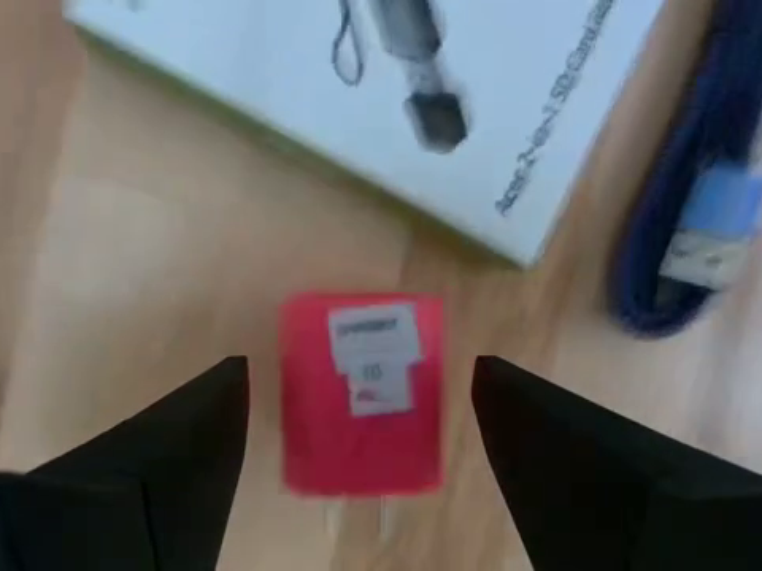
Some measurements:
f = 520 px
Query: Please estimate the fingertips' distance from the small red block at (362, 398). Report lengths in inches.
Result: 0.5
